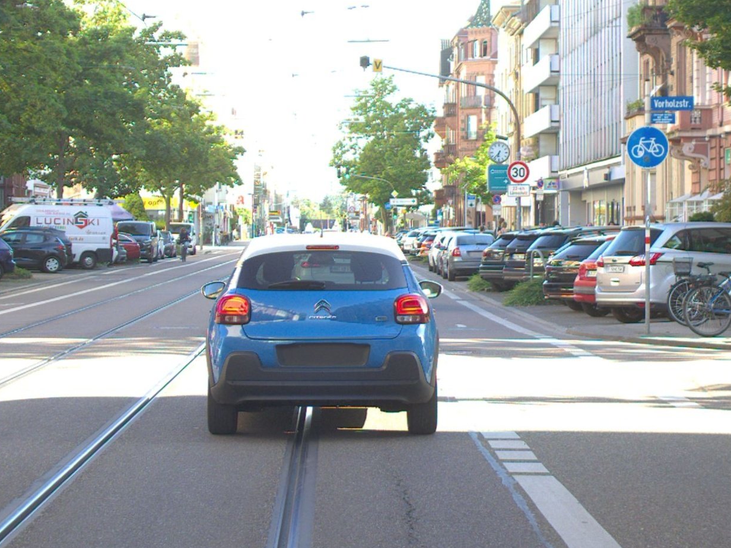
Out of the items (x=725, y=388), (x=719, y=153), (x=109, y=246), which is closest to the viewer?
(x=725, y=388)

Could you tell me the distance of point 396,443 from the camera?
14634mm

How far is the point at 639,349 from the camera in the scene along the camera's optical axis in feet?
84.2

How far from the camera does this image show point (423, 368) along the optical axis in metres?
14.2

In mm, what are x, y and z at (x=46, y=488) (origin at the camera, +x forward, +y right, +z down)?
(12027, -1884, 1262)

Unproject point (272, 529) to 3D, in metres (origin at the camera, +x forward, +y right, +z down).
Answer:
(10.39, -0.47, 1.30)

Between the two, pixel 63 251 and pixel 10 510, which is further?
pixel 63 251

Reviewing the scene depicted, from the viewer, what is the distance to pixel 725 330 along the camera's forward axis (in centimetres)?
2792

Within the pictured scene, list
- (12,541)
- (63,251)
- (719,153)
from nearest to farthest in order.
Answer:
(12,541), (719,153), (63,251)

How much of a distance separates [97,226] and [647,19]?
73.1ft

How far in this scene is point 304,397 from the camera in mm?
14062

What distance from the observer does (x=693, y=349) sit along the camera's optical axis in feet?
84.5

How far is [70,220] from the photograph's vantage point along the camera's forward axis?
76.2m

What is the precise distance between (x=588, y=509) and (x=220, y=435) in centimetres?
454

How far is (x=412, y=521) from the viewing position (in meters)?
10.6

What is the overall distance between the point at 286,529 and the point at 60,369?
1191 centimetres

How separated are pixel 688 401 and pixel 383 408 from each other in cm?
457

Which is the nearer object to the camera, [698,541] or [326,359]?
[698,541]

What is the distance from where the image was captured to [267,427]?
1552 cm

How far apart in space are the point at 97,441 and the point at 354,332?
6.77 ft

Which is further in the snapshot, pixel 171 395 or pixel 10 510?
pixel 171 395

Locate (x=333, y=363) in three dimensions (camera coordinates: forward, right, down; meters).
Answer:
(13.94, -0.22, 0.61)

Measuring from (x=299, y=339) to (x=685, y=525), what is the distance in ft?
13.7
